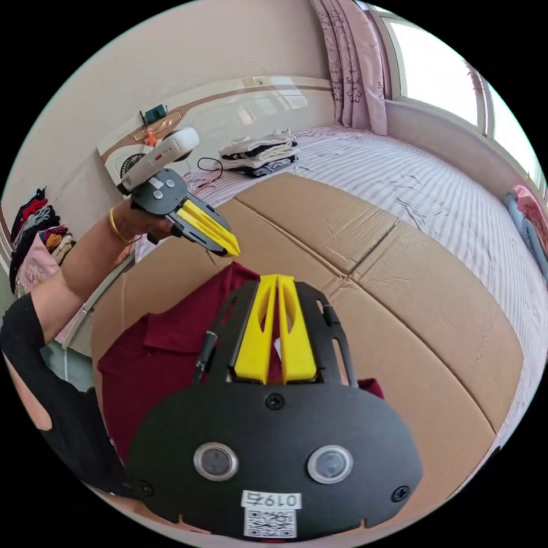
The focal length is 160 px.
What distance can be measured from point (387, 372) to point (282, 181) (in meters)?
0.71

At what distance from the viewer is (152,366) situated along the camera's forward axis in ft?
0.86

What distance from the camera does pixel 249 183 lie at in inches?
27.18

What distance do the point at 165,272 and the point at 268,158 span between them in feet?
2.29

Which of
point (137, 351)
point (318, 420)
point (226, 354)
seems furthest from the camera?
point (137, 351)

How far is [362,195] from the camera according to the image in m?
0.50

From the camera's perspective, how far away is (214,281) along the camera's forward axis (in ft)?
1.15

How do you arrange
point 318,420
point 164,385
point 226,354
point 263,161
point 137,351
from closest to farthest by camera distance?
point 318,420
point 226,354
point 164,385
point 137,351
point 263,161

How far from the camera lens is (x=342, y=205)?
44.3 centimetres

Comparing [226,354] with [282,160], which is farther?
[282,160]

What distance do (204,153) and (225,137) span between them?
0.21 metres

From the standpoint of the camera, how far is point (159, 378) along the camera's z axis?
248 millimetres

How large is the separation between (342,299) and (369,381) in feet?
0.50

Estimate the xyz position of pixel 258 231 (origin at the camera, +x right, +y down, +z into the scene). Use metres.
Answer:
(-0.043, -0.134, 0.447)

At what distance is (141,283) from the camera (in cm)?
43.3

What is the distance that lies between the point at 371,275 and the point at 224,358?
0.33 m

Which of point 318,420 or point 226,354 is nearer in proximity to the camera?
point 318,420

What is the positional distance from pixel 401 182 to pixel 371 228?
484 millimetres

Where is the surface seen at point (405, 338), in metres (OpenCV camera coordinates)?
(0.235, 0.107, 0.219)

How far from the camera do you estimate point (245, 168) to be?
73.0 centimetres

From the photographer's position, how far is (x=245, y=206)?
0.55 meters

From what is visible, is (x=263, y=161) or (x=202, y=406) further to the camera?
(x=263, y=161)

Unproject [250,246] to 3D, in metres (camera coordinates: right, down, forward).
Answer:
(-0.061, -0.085, 0.419)
